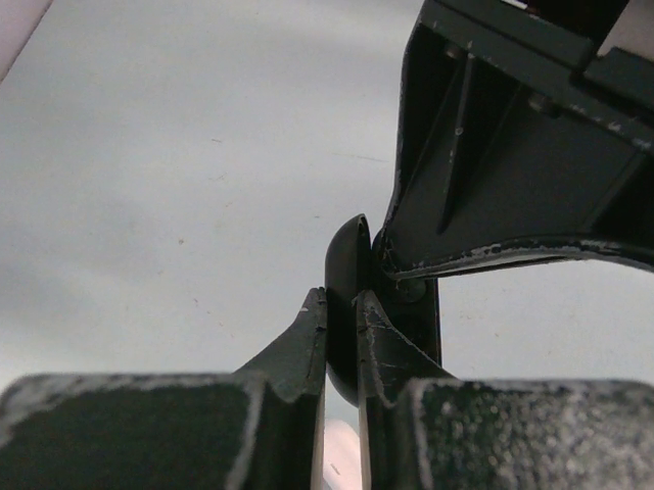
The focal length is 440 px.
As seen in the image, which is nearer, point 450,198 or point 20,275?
point 450,198

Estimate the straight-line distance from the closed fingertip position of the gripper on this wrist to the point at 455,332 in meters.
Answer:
0.256

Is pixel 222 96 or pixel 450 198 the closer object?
pixel 450 198

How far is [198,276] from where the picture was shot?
1.320 feet

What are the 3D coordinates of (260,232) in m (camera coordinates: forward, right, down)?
(0.409, -0.061, -0.012)

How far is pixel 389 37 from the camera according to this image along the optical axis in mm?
454

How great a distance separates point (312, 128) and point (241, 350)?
22.0 centimetres

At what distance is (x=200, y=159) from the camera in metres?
0.431

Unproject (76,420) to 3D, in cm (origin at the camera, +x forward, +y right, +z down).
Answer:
(3.4, -1.9, 1.3)

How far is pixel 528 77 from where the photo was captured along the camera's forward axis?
0.073 meters

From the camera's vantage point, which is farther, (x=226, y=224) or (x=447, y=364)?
(x=226, y=224)

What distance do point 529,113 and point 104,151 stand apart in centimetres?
44.0

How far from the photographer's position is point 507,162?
9.5 centimetres

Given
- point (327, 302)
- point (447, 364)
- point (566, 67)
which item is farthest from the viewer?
point (447, 364)

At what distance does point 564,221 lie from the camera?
0.081 meters

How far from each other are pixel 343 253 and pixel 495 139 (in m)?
0.063

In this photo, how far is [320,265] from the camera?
39.8 centimetres

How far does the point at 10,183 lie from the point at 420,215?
1.501ft

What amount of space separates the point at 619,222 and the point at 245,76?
438 millimetres

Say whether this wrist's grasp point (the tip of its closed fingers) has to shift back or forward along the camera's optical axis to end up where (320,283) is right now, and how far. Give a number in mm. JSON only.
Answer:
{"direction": "forward", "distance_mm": 245}

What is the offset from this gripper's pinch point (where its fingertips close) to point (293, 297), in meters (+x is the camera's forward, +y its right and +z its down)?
(0.243, -0.036, 0.027)

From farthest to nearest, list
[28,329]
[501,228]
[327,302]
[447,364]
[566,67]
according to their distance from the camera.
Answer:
[28,329]
[447,364]
[327,302]
[501,228]
[566,67]

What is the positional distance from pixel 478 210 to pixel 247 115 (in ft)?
1.232

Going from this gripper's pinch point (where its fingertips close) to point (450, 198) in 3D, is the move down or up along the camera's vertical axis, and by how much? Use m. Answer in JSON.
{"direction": "up", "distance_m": 0.031}

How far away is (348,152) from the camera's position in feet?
1.393

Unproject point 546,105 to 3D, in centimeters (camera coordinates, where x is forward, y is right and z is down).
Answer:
(8.1, 4.2, -2.7)

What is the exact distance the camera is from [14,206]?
43.0 cm
